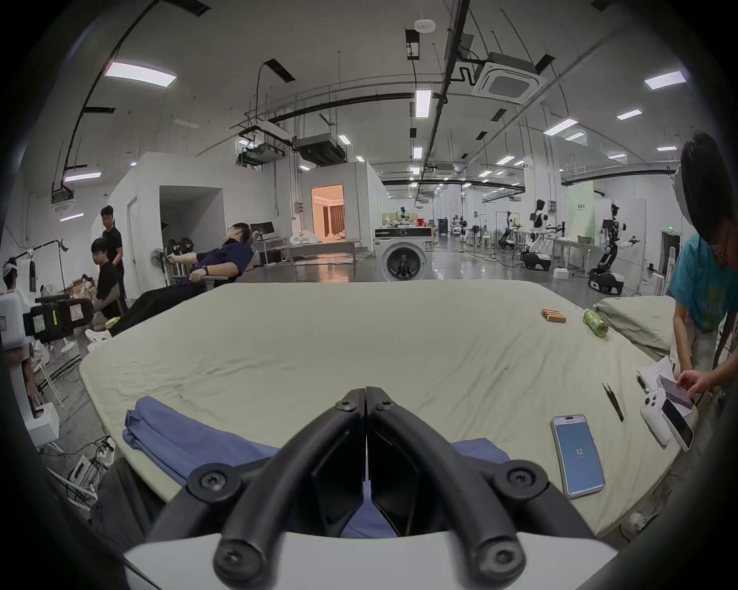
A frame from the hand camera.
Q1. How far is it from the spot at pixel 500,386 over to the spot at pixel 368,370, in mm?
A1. 278 mm

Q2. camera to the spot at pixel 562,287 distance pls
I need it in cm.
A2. 271.3 cm

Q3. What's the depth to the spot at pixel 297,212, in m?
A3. 6.787 m

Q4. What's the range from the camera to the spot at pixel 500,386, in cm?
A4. 35.5 cm

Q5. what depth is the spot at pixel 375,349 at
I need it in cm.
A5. 53.8 cm

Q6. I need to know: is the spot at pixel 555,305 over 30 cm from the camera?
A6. Yes

